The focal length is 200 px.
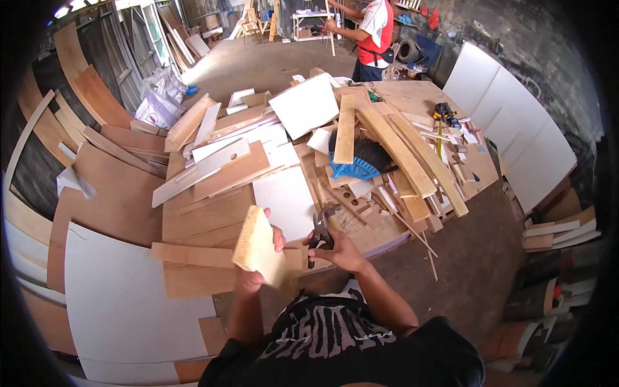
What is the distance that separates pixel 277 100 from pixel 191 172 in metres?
0.56

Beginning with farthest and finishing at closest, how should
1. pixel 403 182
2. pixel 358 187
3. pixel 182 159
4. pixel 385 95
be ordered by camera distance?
1. pixel 385 95
2. pixel 182 159
3. pixel 358 187
4. pixel 403 182

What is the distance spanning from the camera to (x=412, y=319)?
0.34 metres

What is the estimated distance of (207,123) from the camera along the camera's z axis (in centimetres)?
102.2

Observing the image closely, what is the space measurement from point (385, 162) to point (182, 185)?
96.3 centimetres

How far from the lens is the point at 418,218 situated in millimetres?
609

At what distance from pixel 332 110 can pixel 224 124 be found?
60.3cm

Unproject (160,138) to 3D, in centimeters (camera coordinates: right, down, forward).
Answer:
(-159.5, -51.8, 167.5)

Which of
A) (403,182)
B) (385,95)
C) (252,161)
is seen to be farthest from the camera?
(385,95)

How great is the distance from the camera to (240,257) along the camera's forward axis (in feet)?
0.69

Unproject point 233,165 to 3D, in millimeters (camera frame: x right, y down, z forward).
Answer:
(-340, -95, 863)

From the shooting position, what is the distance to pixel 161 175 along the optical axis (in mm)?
1329

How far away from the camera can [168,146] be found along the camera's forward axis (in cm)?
97.8

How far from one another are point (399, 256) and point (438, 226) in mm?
646

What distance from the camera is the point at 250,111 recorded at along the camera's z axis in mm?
1072

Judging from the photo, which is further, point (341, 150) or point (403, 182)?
point (341, 150)

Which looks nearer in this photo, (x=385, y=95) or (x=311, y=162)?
(x=311, y=162)

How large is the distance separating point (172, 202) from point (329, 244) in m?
0.87

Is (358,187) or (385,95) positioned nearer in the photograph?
(358,187)

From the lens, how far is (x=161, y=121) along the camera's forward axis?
5.628ft

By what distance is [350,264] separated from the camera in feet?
1.35

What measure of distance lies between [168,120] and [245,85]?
4.192ft

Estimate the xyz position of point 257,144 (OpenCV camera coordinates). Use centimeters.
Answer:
(-24.6, -20.8, 94.6)
